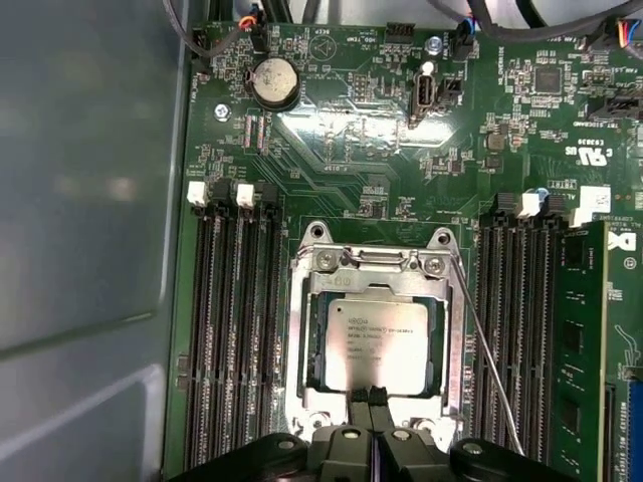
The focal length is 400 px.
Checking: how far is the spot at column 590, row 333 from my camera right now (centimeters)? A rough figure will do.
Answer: I'd estimate 15 cm.
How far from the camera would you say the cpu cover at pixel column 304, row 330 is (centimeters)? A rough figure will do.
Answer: That's 17 cm.
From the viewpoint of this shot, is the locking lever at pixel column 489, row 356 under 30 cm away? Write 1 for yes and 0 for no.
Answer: 1
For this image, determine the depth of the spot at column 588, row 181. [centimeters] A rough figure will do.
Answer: Depth: 18 cm.
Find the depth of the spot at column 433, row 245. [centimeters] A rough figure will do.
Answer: About 17 cm.
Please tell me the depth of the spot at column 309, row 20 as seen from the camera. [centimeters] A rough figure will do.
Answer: Around 20 cm.
